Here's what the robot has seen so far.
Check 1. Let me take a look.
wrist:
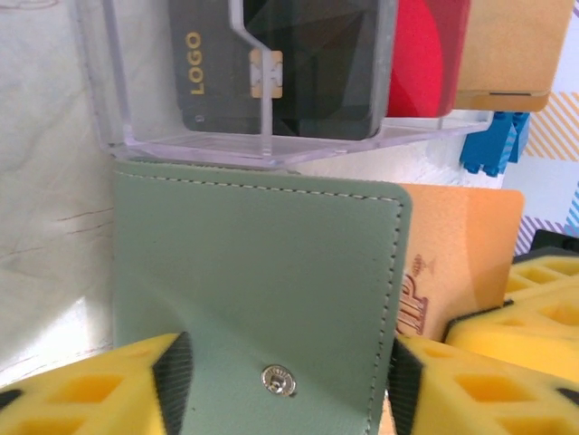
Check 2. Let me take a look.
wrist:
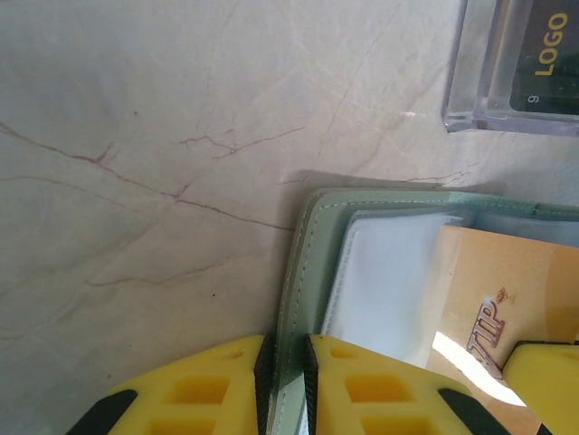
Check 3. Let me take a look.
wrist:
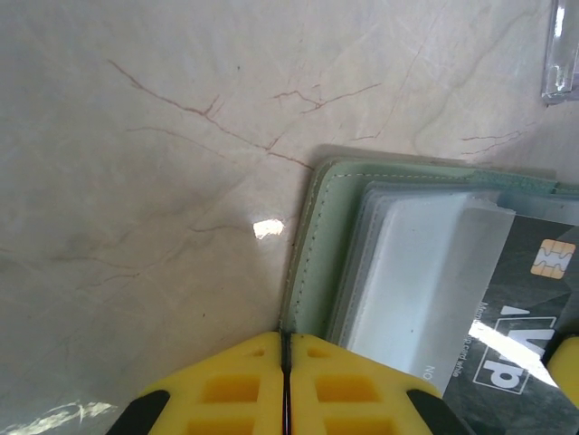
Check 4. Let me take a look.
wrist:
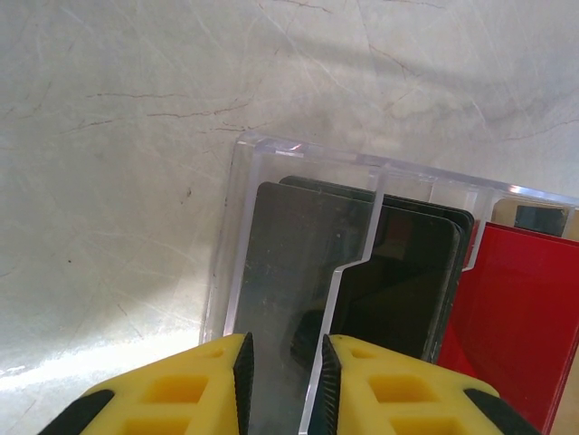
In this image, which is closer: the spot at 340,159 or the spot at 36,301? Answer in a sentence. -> In the depth comparison of the spot at 340,159 and the spot at 36,301, the closer one is the spot at 36,301.
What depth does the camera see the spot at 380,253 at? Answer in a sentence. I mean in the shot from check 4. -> Relative to the camera, the spot at 380,253 sits at a depth of 3.7 inches.
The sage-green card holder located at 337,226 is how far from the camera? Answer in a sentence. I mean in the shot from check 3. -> The camera sees the sage-green card holder located at 337,226 at a depth of 3.4 inches.
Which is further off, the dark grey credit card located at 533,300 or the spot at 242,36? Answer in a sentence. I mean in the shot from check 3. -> Measured from the camera, the farther of the dark grey credit card located at 533,300 and the spot at 242,36 is the dark grey credit card located at 533,300.
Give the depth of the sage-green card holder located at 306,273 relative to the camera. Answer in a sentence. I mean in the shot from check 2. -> The camera depth at the sage-green card holder located at 306,273 is 3.4 inches.
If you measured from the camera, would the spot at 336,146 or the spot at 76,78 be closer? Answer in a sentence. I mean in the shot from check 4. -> Of the spot at 336,146 and the spot at 76,78, the camera is closer to the spot at 76,78.
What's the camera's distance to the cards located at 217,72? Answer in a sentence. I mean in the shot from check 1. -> Measured from the camera, the cards located at 217,72 are 3.6 inches away.
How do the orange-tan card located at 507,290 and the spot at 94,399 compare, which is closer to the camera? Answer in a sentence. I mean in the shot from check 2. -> Of the orange-tan card located at 507,290 and the spot at 94,399, the lower depth value goes to the spot at 94,399.
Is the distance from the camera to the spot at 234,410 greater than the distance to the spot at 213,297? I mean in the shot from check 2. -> no
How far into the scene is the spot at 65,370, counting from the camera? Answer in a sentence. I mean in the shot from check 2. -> The spot at 65,370 has a depth from the camera of 2.6 inches.
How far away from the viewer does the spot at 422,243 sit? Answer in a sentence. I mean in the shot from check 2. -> The estimated depth of the spot at 422,243 from the camera is 4.4 inches.
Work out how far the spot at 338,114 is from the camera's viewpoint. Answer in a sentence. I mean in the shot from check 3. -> The spot at 338,114 sits 3.0 inches from the camera.
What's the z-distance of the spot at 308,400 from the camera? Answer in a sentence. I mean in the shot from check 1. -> The spot at 308,400 lies at roughly 3.2 inches from the camera.
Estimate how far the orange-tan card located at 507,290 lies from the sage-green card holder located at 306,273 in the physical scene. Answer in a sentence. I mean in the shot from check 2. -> The 3D distance between the sage-green card holder located at 306,273 and the orange-tan card located at 507,290 comes to 2.9 inches.
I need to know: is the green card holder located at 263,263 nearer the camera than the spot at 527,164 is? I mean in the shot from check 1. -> yes
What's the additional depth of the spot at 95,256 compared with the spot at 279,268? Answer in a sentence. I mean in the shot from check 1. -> The front-to-back separation from the spot at 279,268 back to the spot at 95,256 is 0.8 inches.
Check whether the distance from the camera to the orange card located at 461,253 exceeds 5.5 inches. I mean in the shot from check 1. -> no
